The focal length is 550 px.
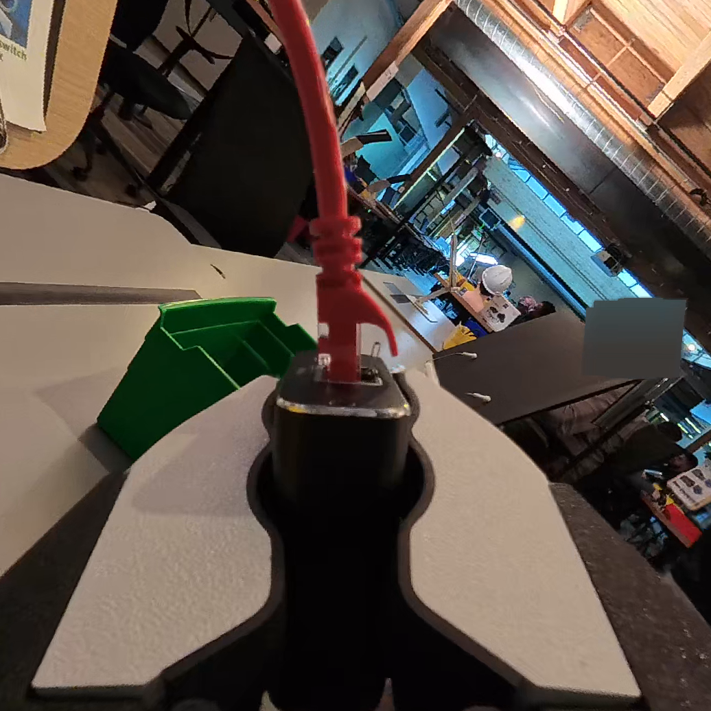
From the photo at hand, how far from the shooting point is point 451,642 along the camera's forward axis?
0.064 m

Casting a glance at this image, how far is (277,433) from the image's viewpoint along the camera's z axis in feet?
0.291

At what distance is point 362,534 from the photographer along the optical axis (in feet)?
0.297

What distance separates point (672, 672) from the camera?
2.41 inches

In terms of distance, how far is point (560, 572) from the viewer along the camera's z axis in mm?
75

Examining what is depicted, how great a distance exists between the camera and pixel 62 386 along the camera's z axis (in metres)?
0.385
